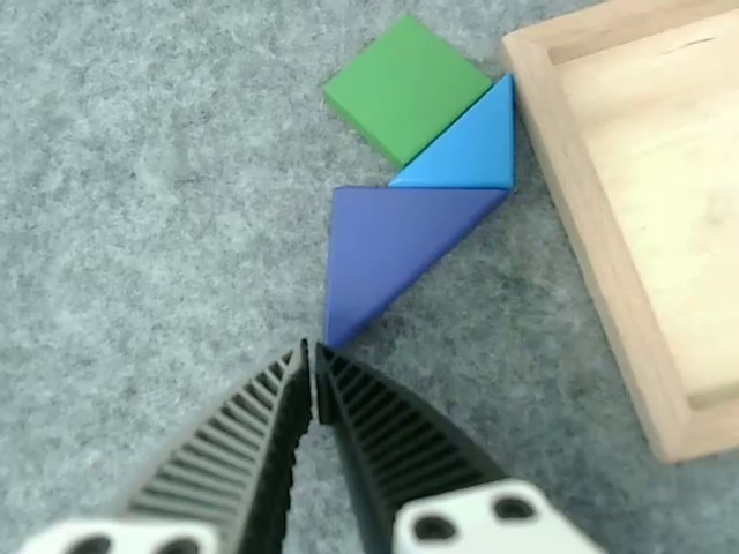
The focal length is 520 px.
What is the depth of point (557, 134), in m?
0.139
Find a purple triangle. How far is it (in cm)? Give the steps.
Position in the image: (390, 233)
Opposite edges: (342, 187), (422, 274)
Apparent size = sqrt((422 - 342)^2 + (274 - 187)^2) = 118 px
Actual size ≈ 3.3 cm
Distance from the camera = focal length * actual size / apparent size = 520 * 3.3 / 118 = 14.5 cm
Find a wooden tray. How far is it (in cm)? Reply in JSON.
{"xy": [627, 83], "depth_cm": 14.8}
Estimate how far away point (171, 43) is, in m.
0.174
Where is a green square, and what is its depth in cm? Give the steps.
Position in the image: (409, 85)
Opposite edges: (361, 132), (448, 45)
Apparent size = sqrt((448 - 361)^2 + (132 - 45)^2) = 123 px
Actual size ≈ 3.6 cm
Distance from the camera = focal length * actual size / apparent size = 520 * 3.6 / 123 = 15.2 cm
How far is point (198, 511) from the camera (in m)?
0.079
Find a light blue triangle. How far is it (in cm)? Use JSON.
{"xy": [470, 156], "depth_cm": 14.2}
